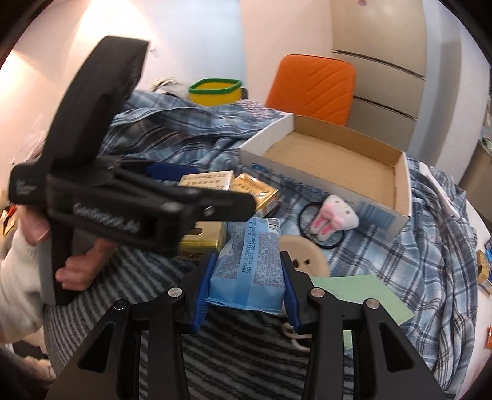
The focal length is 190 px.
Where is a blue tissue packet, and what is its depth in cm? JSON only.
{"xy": [246, 279], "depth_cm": 9.0}
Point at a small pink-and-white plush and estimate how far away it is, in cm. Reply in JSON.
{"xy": [335, 215], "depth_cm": 17.7}
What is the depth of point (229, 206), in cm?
10.2
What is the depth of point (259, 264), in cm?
9.8
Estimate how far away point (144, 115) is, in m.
0.218
